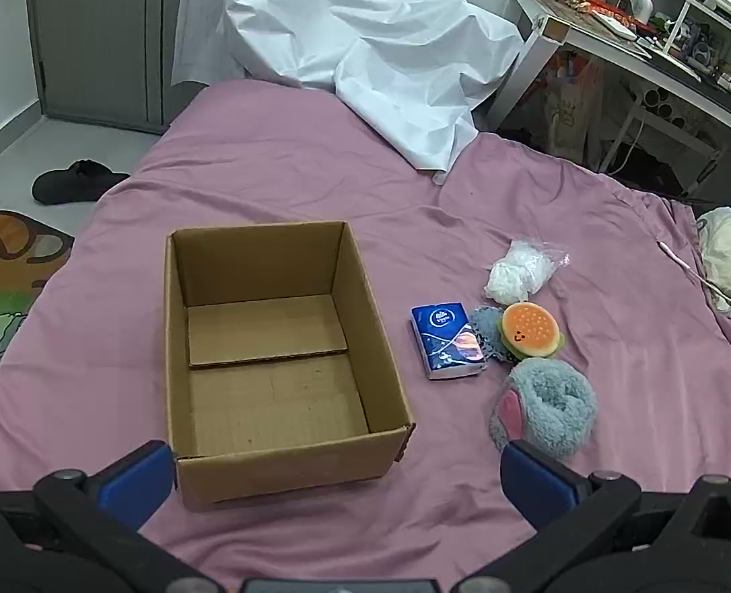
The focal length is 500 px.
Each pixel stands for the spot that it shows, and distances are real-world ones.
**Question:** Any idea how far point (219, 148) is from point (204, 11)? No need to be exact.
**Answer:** Roughly 0.41 m.

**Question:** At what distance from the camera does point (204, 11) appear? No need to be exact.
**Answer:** Roughly 0.83 m.

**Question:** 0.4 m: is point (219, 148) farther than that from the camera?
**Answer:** Yes.

